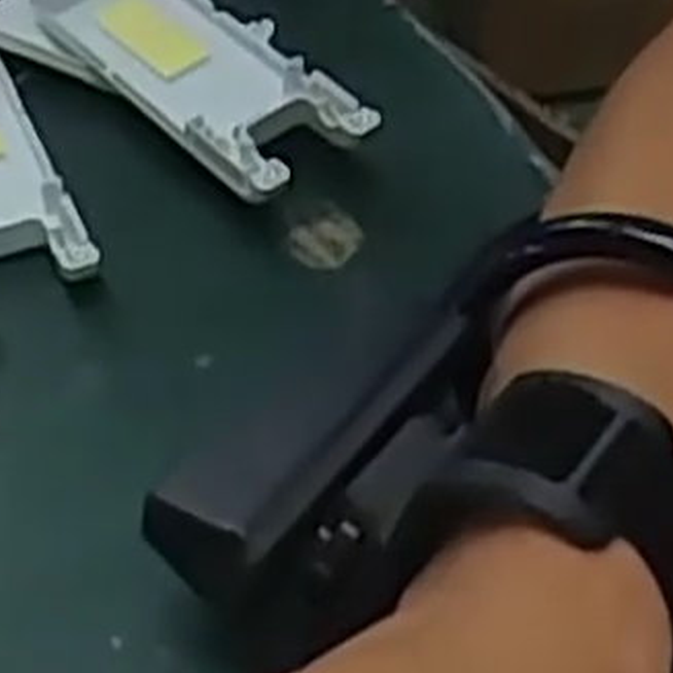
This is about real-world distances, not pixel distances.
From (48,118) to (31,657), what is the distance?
0.524 ft

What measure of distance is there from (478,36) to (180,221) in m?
1.087

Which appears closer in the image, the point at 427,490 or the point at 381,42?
the point at 427,490

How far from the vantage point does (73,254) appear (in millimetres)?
371

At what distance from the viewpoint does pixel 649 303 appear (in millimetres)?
299

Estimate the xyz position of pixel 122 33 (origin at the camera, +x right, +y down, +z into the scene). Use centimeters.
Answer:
(-5.8, -8.2, 41.7)

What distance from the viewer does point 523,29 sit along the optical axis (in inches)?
56.77

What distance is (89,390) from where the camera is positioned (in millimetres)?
365

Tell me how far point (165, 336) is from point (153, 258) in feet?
0.072

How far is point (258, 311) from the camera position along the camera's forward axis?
37.7 centimetres

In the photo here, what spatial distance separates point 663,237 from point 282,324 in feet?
0.354

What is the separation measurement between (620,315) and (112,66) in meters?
0.169

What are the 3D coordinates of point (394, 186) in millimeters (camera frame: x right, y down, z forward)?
(14, -38, 390)

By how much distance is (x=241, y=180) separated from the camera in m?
0.379

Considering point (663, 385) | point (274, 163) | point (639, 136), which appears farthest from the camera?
point (274, 163)

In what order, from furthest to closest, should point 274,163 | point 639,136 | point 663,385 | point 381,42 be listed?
1. point 381,42
2. point 274,163
3. point 639,136
4. point 663,385

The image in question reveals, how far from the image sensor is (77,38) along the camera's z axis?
41.7 cm

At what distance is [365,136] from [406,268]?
0.036 meters

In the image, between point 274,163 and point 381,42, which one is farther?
point 381,42

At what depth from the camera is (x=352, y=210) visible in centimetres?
39.1

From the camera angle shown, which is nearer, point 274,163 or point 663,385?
point 663,385

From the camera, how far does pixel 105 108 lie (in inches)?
16.30

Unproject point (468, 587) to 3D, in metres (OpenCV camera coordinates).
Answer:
(0.021, 0.040, 0.250)
